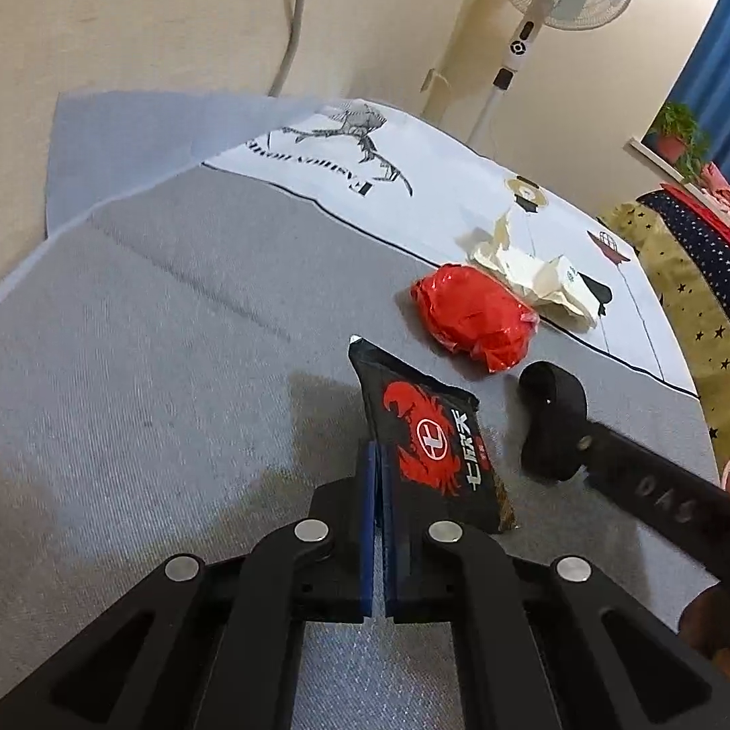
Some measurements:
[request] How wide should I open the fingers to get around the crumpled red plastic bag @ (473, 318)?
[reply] 7.3 centimeters.
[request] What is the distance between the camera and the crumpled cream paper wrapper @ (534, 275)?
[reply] 33.1 centimeters.
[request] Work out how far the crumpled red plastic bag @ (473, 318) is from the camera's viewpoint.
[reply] 21.3 centimeters.
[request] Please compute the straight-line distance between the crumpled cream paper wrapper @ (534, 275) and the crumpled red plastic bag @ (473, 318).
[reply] 15.1 centimeters.
